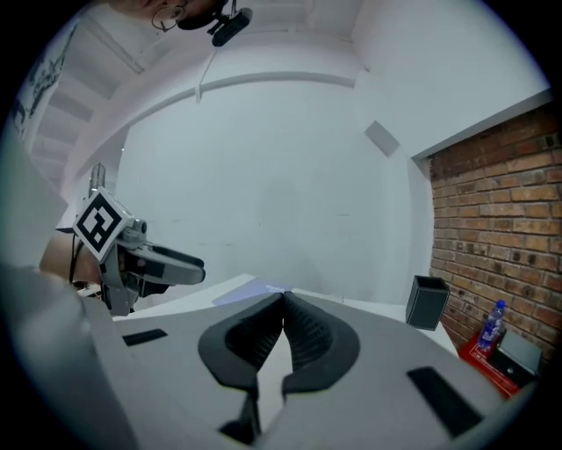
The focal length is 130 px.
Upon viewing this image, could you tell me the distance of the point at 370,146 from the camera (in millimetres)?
771

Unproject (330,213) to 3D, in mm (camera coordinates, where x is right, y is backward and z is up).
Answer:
(296, -782, 69)

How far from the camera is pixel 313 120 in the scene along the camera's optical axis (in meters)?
0.780

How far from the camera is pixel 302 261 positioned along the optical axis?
784 millimetres

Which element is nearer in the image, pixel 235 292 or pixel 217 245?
pixel 235 292

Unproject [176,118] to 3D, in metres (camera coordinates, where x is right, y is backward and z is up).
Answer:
(-0.953, -0.813, 0.962)

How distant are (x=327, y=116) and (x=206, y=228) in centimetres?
115.3

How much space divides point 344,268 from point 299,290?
0.407 m

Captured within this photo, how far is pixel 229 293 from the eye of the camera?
1.599 ft

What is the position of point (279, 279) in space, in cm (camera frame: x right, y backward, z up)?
(-1.5, -78.6, -33.9)

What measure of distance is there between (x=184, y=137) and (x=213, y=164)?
0.430m

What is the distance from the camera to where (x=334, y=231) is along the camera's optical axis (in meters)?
0.781

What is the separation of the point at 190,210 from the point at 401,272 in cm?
146.7

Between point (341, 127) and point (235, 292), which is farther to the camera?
point (341, 127)

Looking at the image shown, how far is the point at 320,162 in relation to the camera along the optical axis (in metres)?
0.782

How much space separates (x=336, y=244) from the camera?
0.780 metres

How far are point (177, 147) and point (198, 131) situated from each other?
211 millimetres

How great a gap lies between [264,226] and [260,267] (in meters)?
0.258

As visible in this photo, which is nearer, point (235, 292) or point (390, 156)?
point (235, 292)

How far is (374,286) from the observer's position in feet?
2.531

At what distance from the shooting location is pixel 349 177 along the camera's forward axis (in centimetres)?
77.7
